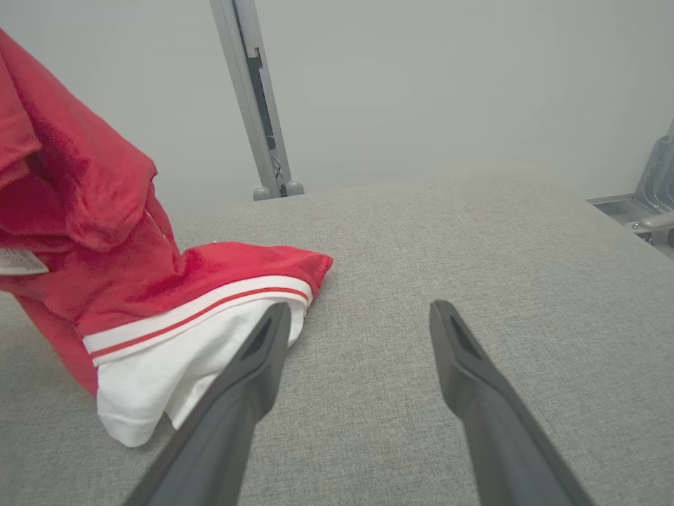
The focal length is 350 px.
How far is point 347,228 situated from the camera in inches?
14.40

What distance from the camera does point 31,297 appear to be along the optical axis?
19.6cm

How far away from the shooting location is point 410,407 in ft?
0.652

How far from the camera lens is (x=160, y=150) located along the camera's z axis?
0.736m

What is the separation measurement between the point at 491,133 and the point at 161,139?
71.1 centimetres

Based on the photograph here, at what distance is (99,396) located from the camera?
0.189m

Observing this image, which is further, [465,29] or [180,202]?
[180,202]

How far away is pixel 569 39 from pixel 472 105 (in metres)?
0.223

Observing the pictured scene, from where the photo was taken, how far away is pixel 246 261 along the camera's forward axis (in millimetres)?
247

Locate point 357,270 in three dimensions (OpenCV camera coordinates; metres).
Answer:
(0.018, 0.015, 0.303)

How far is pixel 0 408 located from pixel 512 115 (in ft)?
3.054

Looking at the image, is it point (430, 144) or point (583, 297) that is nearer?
point (583, 297)

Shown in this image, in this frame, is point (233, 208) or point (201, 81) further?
point (201, 81)

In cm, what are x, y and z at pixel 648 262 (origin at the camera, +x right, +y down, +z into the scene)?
(28.2, 0.8, 29.3)

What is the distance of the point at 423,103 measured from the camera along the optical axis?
0.750 m

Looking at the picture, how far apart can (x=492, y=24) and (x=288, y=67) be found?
40.1cm

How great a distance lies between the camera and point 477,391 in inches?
2.82

